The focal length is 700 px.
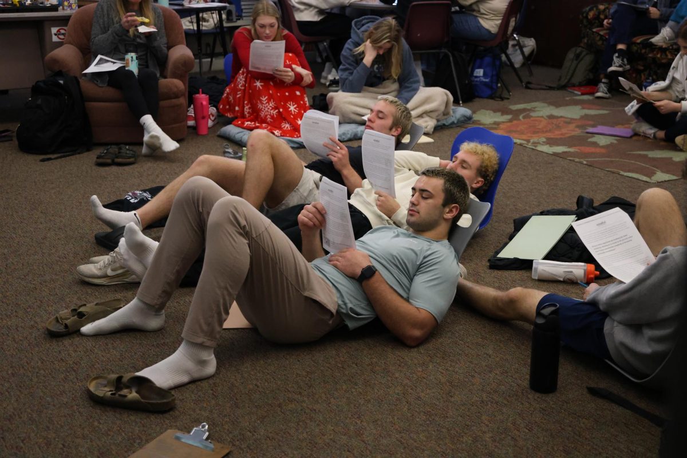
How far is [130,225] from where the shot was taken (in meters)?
2.30

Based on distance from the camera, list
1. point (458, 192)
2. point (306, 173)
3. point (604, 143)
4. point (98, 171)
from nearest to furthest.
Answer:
point (458, 192)
point (306, 173)
point (98, 171)
point (604, 143)

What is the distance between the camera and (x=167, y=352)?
2203 millimetres

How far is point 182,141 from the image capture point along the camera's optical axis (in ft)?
16.2

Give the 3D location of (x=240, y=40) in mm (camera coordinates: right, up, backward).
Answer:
(-728, 1333, -4941)

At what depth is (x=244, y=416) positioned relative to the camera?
6.28ft

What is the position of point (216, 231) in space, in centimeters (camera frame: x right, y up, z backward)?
(-35, -1, -193)

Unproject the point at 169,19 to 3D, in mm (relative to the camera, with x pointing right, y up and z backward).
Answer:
(-1233, 1484, -4945)

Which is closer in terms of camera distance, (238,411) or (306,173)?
(238,411)

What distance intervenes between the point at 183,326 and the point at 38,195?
1.79 metres

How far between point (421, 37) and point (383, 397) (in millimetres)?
4576

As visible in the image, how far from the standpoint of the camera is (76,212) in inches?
136

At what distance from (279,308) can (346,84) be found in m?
3.21

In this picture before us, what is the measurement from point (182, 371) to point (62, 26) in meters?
4.03

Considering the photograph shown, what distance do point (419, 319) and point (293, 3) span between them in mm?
4783

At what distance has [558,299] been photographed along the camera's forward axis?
2.26 metres

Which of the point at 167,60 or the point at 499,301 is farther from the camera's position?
the point at 167,60

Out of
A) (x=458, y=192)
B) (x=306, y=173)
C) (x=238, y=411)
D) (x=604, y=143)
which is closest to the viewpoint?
(x=238, y=411)

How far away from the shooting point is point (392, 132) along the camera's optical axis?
3.18m

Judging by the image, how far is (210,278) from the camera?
6.25 ft

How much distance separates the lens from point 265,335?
87.3 inches

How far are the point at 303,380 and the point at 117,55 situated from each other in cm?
337

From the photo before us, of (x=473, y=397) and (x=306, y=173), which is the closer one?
(x=473, y=397)
